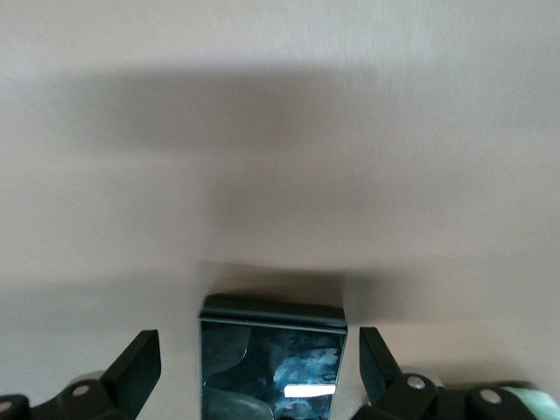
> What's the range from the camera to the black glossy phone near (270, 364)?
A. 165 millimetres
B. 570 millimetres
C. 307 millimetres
A.
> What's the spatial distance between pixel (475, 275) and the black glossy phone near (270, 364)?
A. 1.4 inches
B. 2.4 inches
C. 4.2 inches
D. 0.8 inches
C.
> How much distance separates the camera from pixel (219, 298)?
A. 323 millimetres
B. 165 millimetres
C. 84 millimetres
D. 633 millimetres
B.
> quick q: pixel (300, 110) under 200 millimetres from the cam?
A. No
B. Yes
B.
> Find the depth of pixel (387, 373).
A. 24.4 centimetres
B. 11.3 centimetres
B.
